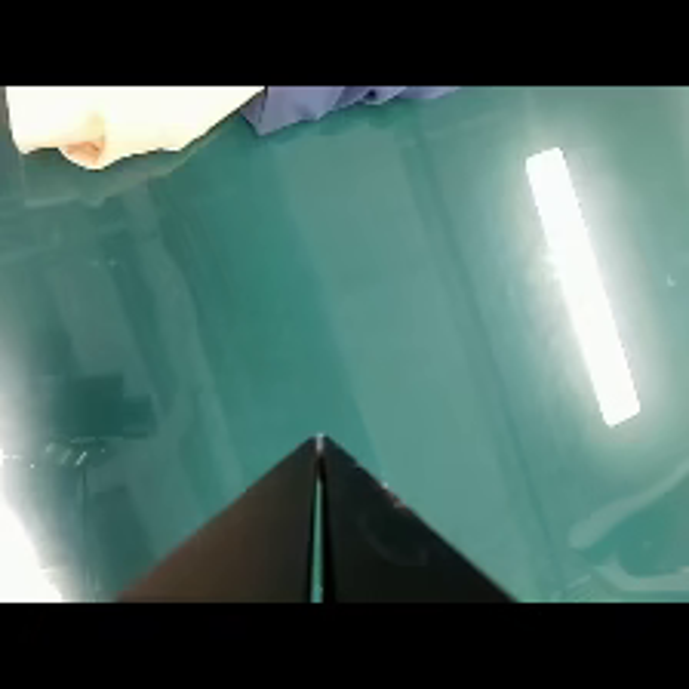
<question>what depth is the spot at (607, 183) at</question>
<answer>493 mm.</answer>
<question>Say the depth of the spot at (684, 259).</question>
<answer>504 mm.</answer>
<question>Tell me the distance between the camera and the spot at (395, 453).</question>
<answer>428 mm.</answer>
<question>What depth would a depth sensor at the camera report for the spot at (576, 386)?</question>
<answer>471 mm.</answer>
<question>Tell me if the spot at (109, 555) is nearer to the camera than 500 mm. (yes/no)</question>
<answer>Yes.</answer>
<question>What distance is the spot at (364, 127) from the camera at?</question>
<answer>446 mm.</answer>
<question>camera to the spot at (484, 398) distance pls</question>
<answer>449 mm.</answer>
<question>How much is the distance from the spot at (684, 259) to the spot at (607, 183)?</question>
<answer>76 mm.</answer>
